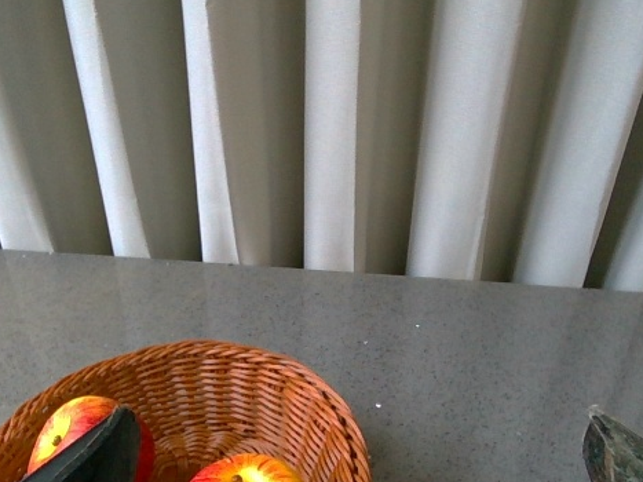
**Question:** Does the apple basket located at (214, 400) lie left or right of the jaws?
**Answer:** Left

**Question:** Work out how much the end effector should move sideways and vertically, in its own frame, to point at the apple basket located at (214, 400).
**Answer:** Left 8.1 centimetres; down 20.7 centimetres

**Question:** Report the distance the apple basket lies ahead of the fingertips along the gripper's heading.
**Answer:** 26.1 centimetres

